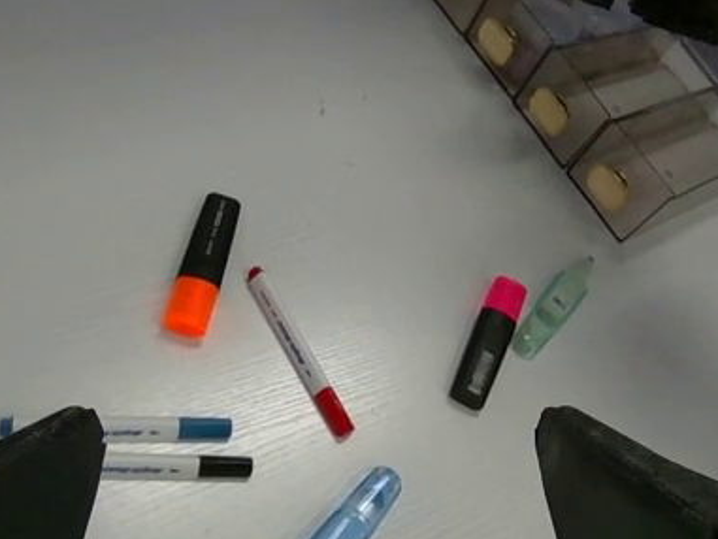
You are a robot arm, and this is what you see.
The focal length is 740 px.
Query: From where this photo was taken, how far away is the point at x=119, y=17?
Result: approx. 56.1 cm
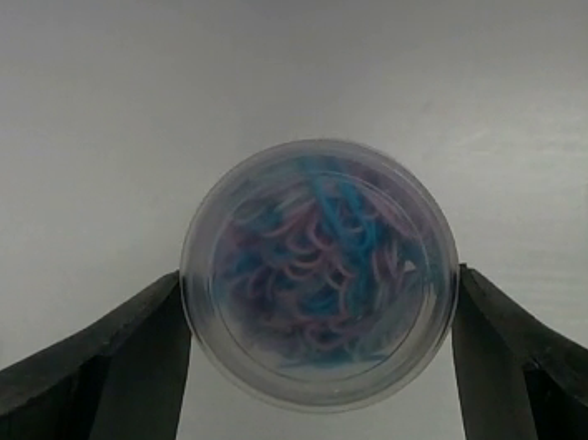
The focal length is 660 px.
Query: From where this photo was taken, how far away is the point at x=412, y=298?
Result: approx. 14.9 cm
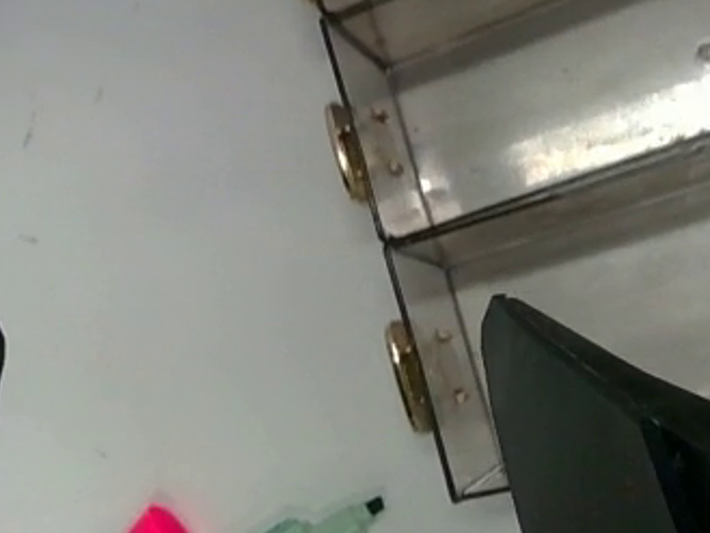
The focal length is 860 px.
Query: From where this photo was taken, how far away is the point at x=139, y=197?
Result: approx. 37.1 cm
